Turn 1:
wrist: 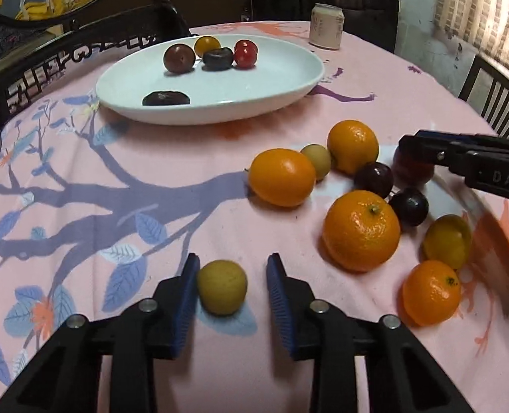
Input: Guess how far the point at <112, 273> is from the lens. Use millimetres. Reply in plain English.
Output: Roughly 118 millimeters.
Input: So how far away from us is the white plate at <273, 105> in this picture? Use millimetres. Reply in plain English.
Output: Looks like 180 millimeters.
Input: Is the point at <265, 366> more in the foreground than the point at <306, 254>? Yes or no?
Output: Yes.
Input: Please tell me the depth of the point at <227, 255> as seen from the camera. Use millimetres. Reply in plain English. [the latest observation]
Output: It's 132 millimeters away.
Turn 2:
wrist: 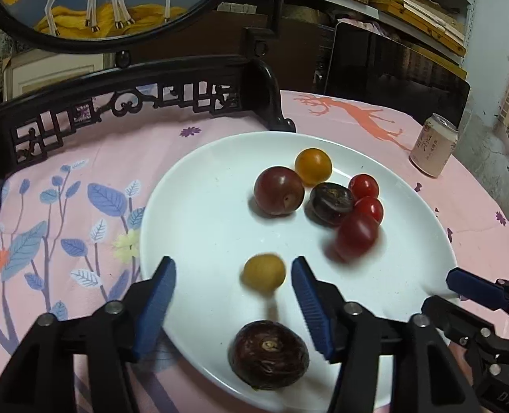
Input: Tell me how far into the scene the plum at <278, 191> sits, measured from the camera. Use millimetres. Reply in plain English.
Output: Roughly 185 millimeters.
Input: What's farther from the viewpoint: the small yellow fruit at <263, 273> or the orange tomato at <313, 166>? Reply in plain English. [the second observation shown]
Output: The orange tomato is the more distant one.
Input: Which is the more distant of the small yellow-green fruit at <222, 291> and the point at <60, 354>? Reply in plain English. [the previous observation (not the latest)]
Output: It's the small yellow-green fruit at <222, 291>.
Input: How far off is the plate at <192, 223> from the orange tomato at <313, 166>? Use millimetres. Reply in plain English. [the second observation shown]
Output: approx 121 millimeters
